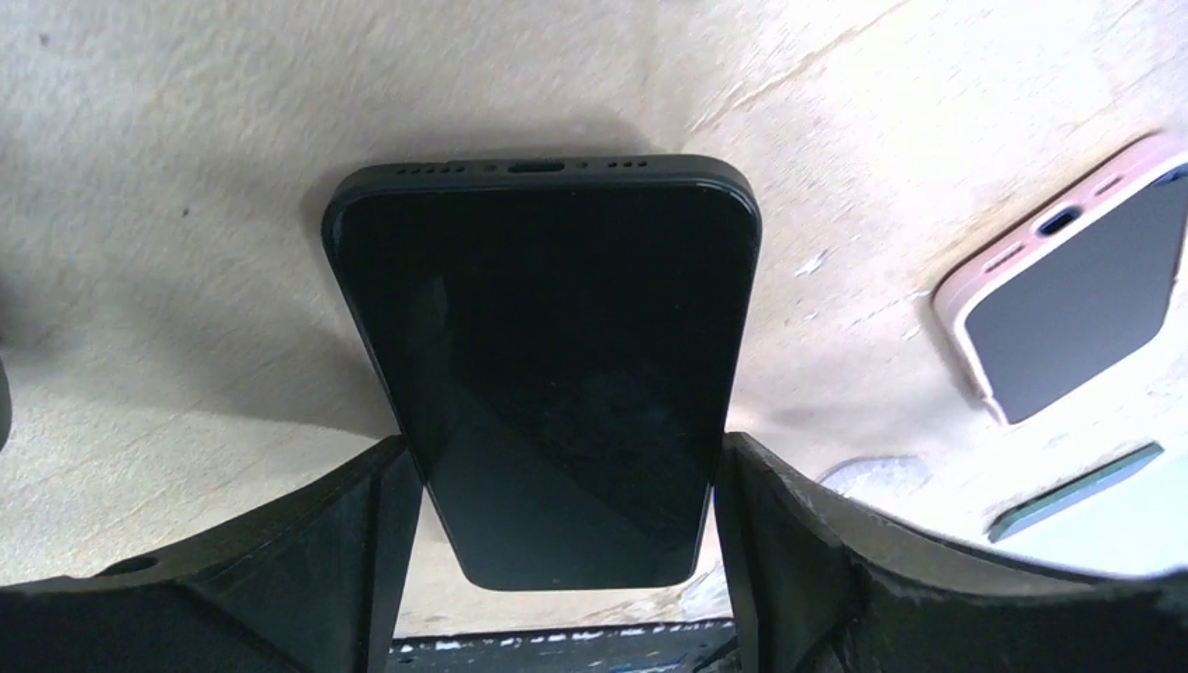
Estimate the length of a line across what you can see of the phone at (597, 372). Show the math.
True size ≈ 6.8 cm
Opposite edges: (381, 379), (733, 368)
Size in the image = √((733 − 381)² + (379 − 368)²) = 352 px
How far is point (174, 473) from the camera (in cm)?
13.2
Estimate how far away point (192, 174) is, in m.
0.087
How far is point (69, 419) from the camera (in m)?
0.113
